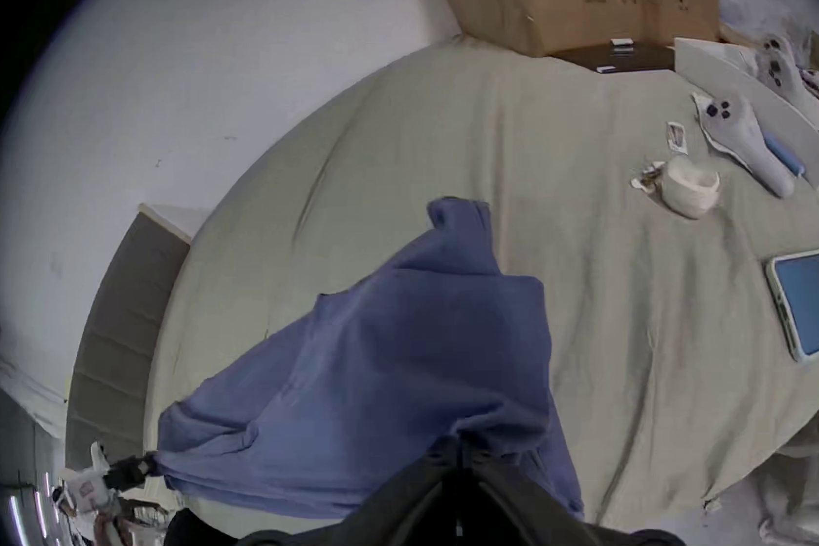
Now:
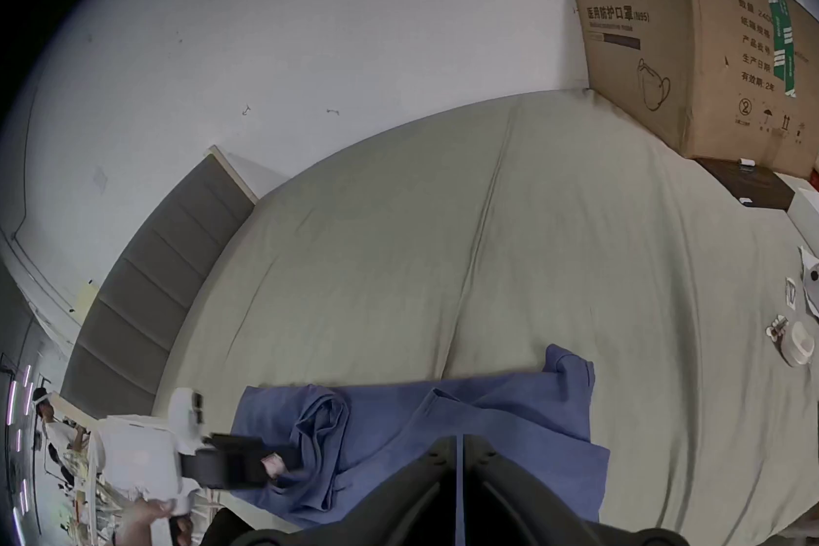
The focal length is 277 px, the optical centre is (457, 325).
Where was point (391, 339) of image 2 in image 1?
[247, 324]
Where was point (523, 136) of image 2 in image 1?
[374, 100]
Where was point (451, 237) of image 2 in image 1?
[291, 218]
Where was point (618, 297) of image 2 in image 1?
[406, 214]
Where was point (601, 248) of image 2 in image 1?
[401, 174]
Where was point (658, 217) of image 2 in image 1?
[476, 119]
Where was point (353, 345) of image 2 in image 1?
[229, 338]
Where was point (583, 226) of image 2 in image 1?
[391, 161]
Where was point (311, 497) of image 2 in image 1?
[210, 470]
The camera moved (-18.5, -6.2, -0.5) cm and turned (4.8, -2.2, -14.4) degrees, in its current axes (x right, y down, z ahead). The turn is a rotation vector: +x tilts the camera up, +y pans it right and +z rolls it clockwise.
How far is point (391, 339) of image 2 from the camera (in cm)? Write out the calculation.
In image 1: (247, 324)
Lens distortion: too large to triangulate
Depth by eye ≈ 32.1 cm
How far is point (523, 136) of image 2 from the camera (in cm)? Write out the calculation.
In image 1: (374, 100)
Lens distortion: too large to triangulate
Depth by eye ≈ 51.2 cm
